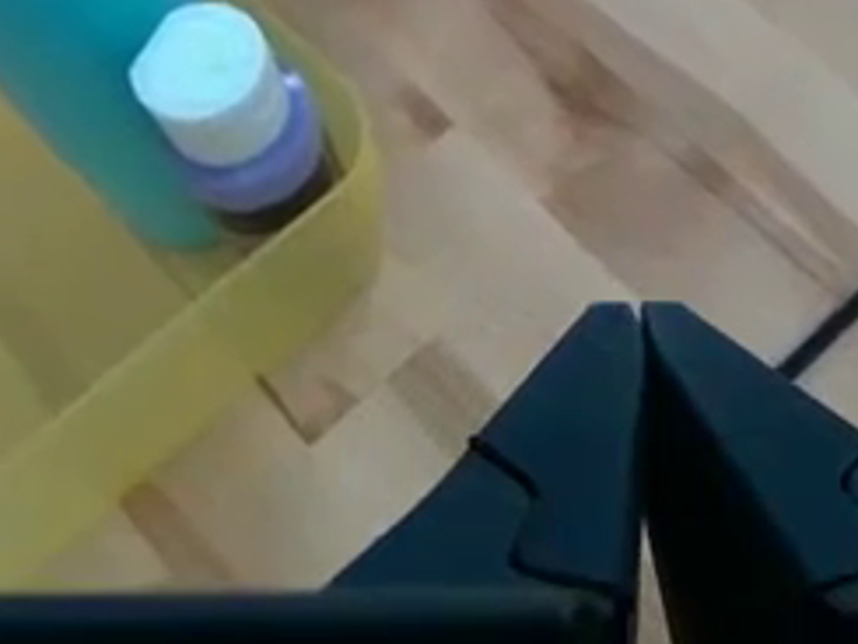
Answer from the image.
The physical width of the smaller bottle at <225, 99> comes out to 1 inch.
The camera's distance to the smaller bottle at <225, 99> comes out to 9 inches.
